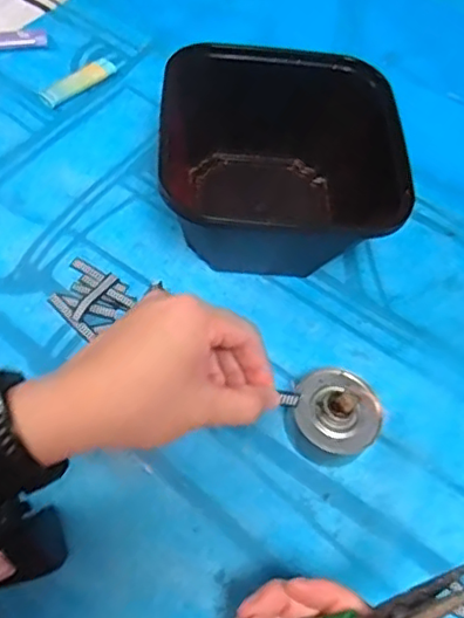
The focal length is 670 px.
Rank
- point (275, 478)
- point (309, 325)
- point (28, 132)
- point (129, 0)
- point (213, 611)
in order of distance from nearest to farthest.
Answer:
point (213, 611)
point (275, 478)
point (309, 325)
point (28, 132)
point (129, 0)

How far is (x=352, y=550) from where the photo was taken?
45.2 centimetres

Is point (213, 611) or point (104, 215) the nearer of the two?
point (213, 611)

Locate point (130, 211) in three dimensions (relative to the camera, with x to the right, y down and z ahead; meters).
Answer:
(-0.088, -0.085, 0.572)

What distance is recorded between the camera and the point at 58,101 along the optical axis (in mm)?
622

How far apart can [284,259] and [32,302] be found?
203 millimetres

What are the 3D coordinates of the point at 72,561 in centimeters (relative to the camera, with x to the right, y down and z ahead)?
(-10.0, 15.7, 43.0)

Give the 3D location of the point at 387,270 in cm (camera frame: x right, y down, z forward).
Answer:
(13.0, -3.3, 57.7)

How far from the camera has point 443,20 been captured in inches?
30.29

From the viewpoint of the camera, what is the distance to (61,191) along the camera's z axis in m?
0.565

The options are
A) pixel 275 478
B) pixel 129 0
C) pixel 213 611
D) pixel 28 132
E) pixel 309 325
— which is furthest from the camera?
pixel 129 0

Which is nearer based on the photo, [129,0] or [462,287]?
[462,287]

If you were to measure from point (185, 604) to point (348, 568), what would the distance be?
104 mm

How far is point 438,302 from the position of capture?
0.563 m

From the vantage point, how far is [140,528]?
44.3cm

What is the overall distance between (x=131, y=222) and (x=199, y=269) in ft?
0.240

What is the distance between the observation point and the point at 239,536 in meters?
0.449

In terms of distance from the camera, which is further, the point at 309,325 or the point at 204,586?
the point at 309,325

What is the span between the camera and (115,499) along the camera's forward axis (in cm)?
44.9

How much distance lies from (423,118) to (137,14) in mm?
323

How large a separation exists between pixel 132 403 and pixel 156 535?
0.135m

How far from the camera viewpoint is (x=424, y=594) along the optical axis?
1.167 feet

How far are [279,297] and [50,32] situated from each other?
1.245ft
